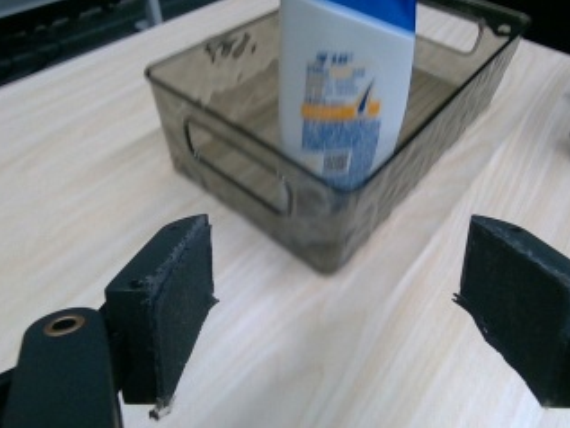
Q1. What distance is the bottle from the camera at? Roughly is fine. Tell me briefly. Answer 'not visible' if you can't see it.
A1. Maybe 16 centimetres.

